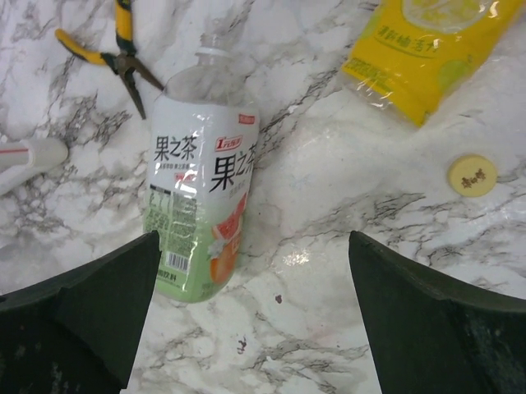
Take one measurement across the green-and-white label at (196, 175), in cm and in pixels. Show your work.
True size ≈ 16.7 cm
Edge pixels: (178, 300), (208, 104)
Size in the image = √((208 - 178)² + (300 - 104)²) = 198 px
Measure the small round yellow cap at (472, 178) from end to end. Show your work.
True size ≈ 3.1 cm
Edge pixels: (472, 154), (472, 197)
Size in the image = 197 - 154 = 43 px
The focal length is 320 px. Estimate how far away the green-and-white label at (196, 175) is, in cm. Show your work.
Distance = focal length × true size / size in the image = 320 × 16.7 / 198 = 27.0 cm
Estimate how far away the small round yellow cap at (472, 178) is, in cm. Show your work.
Distance = focal length × true size / size in the image = 320 × 3.1 / 43 = 23.1 cm
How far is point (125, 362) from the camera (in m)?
0.113
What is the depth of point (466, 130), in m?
0.233
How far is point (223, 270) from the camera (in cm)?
29.0
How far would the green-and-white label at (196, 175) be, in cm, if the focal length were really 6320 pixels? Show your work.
Distance = focal length × true size / size in the image = 6320 × 16.7 / 198 = 533.1 cm
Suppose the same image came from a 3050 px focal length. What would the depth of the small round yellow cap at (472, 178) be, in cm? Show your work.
Distance = focal length × true size / size in the image = 3050 × 3.1 / 43 = 219.9 cm
